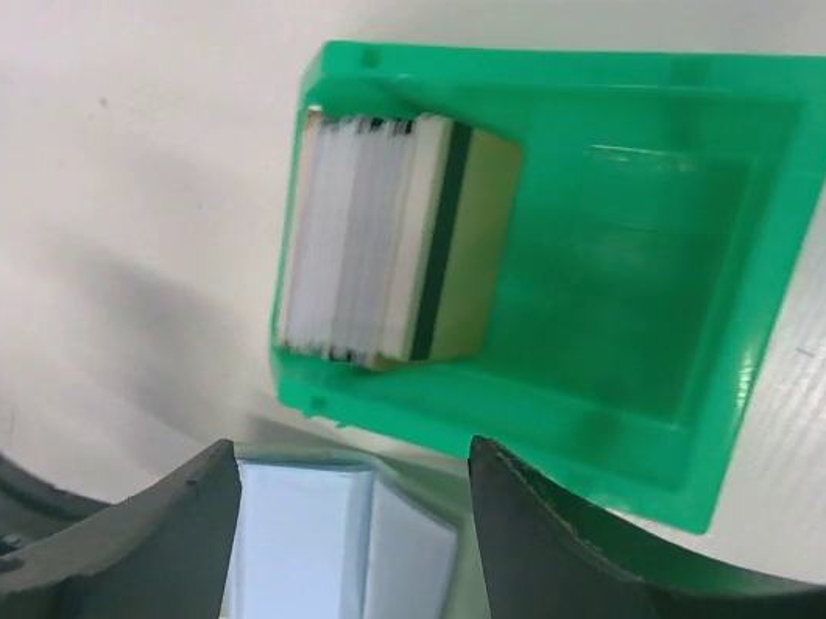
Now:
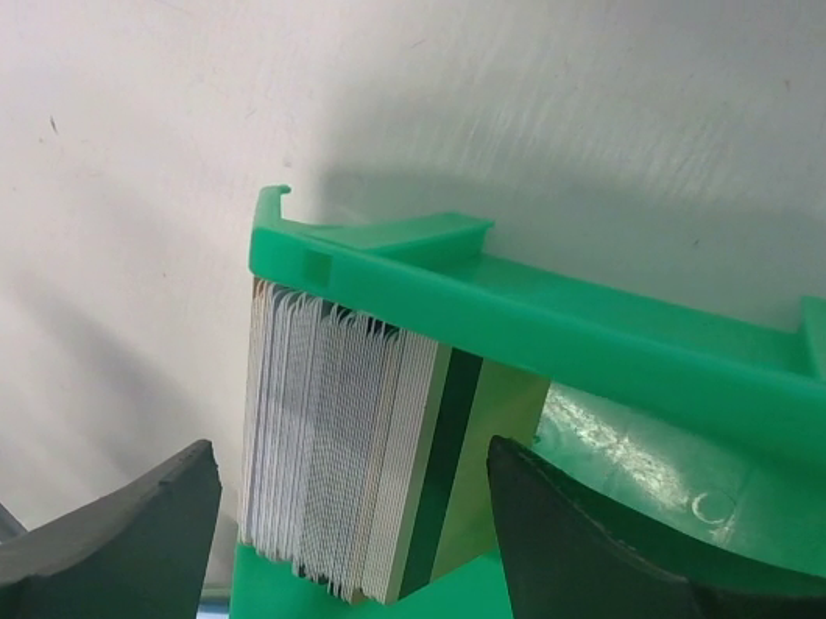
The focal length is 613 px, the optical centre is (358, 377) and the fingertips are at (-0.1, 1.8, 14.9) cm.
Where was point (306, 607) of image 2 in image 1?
[337, 377]
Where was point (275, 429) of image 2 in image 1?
[316, 232]
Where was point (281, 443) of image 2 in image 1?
[320, 243]
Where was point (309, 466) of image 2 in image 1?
[341, 257]
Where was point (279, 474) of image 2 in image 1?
[318, 268]
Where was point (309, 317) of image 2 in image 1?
[347, 135]
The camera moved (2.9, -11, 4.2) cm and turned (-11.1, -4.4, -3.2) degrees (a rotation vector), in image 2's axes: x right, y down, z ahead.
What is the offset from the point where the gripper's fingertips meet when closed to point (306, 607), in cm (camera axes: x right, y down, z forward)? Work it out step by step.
In image 1: (337, 377)
Lens distortion: small
With the camera's turn undone = (337, 377) rotated by (11.1, 4.4, 3.2) degrees = (388, 257)
Disparity in y = 257 − 607 = -350 px
Pixels from centre = 257 − 377 = -120 px
Depth = (focal length × move down − pixels from centre × move ahead) / disparity = (613 × (-11) − (-120) × 4.2) / (-350) = (-6743 − (-504)) / (-350) = -6239 / (-350) = 17.8 cm
Right of the camera = (x − centre x) × depth / focal length = (306 − 358) × 17.8 / 613 = -1.5 cm
Down from the camera = (y − centre y) × depth / focal length = (607 − 377) × 17.8 / 613 = 6.7 cm
Offset = (right, down, depth) − fingertips = (-1.5, 6.7, 17.8) − (-0.1, 1.8, 14.9) = (-1.4, 4.9, 2.9) cm
If I closed now, would that point be between the fingertips? no
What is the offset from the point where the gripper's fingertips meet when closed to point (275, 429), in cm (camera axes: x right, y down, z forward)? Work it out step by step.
In image 1: (316, 232)
Lens distortion: small
With the camera's turn undone = (316, 232) rotated by (11.1, 4.4, 3.2) degrees = (374, 98)
Disparity in y = 98 − 429 = -331 px
Pixels from centre = 98 − 377 = -279 px
Depth = (focal length × move down − pixels from centre × move ahead) / disparity = (613 × (-11) − (-279) × 4.2) / (-331) = (-6743 − (-1171.8)) / (-331) = -5571.2 / (-331) = 16.8 cm
Right of the camera = (x − centre x) × depth / focal length = (275 − 358) × 16.8 / 613 = -2.3 cm
Down from the camera = (y − centre y) × depth / focal length = (429 − 377) × 16.8 / 613 = 1.4 cm
Offset = (right, down, depth) − fingertips = (-2.3, 1.4, 16.8) − (-0.1, 1.8, 14.9) = (-2.2, -0.4, 1.9) cm
If I closed now, would that point be between the fingertips? maybe
